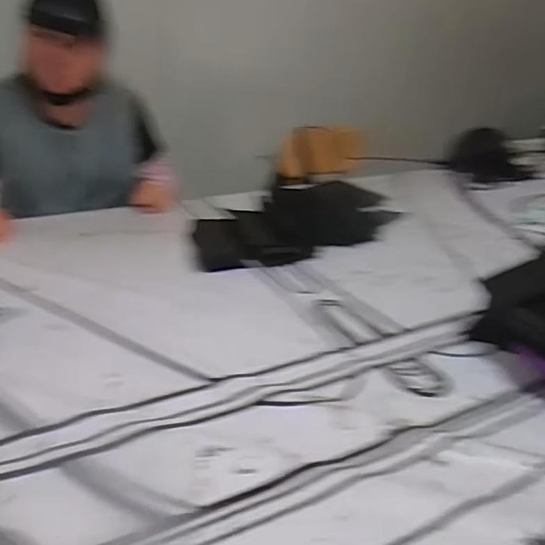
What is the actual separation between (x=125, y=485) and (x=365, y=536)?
0.207 metres

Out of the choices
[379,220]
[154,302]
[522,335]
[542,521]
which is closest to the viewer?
[542,521]

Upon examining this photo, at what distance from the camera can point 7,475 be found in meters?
0.475

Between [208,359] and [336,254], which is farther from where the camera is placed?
[336,254]

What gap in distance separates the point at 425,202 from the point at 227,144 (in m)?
0.894

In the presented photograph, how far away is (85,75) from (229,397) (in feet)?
2.904

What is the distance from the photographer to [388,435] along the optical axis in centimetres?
53.3

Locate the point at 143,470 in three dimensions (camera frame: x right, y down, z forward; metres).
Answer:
(-0.115, 0.177, 0.482)

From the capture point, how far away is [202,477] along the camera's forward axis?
477 mm

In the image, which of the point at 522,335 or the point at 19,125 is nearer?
the point at 522,335

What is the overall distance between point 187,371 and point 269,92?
4.441 ft

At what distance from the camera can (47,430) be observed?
530 mm

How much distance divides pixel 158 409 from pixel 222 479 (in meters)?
0.116

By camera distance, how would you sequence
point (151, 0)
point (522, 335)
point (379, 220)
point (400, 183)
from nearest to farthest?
point (522, 335) → point (379, 220) → point (400, 183) → point (151, 0)

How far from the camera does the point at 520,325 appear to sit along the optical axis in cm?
64.2

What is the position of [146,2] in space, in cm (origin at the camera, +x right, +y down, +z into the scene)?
(-38.0, -81.4, 162.6)

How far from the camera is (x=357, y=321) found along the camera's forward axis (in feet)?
2.378

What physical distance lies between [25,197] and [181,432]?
0.850 meters

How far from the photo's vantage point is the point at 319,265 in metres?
0.901

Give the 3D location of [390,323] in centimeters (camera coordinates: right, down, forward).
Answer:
(15.7, 6.8, 72.1)

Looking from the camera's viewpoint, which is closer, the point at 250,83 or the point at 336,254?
the point at 336,254

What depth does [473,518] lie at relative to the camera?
0.442 meters

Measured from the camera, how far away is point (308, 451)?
1.652 ft
